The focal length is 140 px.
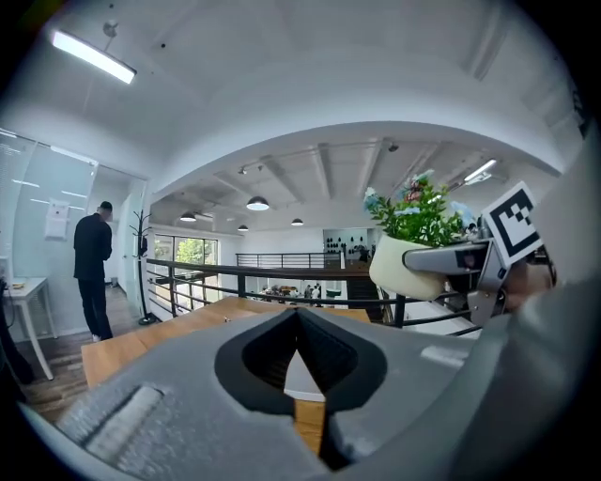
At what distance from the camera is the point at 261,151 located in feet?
4.409

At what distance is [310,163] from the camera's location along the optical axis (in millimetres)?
4103

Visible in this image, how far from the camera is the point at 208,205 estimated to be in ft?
18.503

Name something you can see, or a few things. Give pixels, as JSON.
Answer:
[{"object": "flower", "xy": [413, 221]}]

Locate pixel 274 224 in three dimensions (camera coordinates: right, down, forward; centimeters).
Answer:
(-124.9, -73.9, 740.6)

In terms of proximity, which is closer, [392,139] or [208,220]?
[392,139]

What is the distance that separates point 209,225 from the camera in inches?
237.44

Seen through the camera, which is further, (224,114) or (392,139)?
(392,139)

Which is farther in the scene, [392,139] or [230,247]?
[230,247]

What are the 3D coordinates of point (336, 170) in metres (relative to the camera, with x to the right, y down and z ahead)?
(1.304, -2.302, 4.482)

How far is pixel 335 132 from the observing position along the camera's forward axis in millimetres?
1101

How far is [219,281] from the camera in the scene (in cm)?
703.0

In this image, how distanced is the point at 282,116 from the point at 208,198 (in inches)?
216.25

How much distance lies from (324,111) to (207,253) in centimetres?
796.6

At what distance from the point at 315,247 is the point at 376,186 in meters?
4.065

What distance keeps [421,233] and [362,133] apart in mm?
1382

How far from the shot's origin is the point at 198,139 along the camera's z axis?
1.638m

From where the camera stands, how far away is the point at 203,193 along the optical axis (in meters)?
4.921
